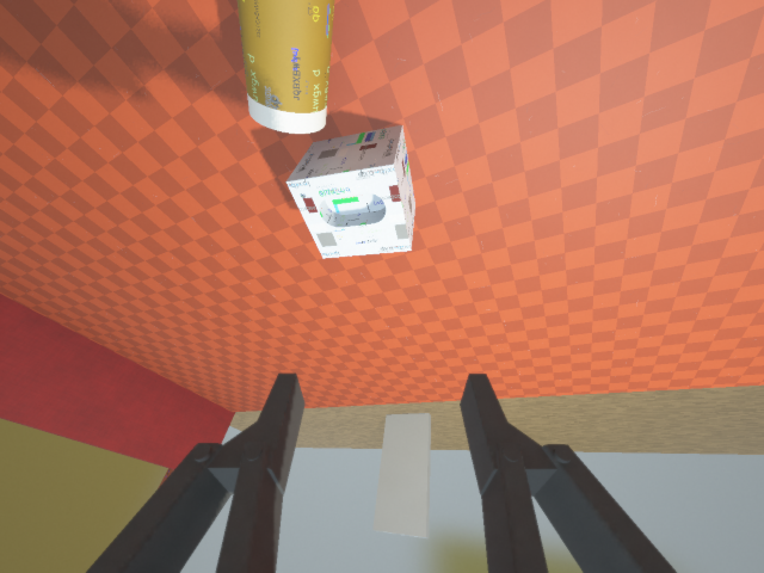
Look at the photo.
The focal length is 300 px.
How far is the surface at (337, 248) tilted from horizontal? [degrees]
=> About 0°.
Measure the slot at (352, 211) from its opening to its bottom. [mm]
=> About 20 mm.
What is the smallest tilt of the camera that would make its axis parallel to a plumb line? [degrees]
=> About 48°.
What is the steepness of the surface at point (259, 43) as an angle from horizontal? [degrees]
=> About 16°.
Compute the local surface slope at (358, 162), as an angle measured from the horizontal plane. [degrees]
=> About 90°.
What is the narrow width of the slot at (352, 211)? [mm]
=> About 31 mm.
